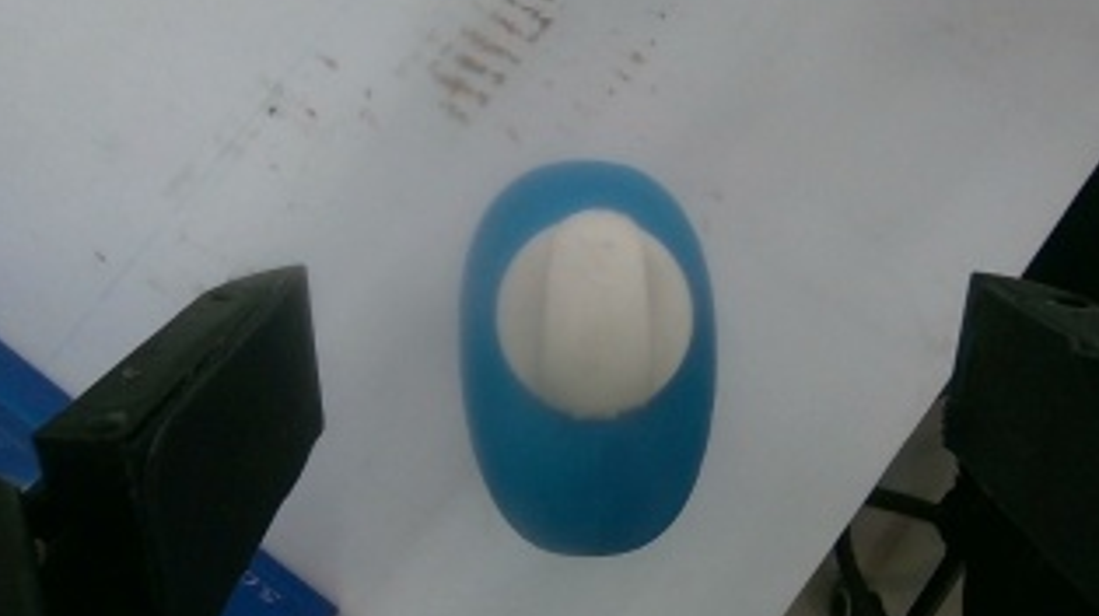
Would the cap @ (593, 309) go between two walls 60 millimetres apart?
Answer: Yes.
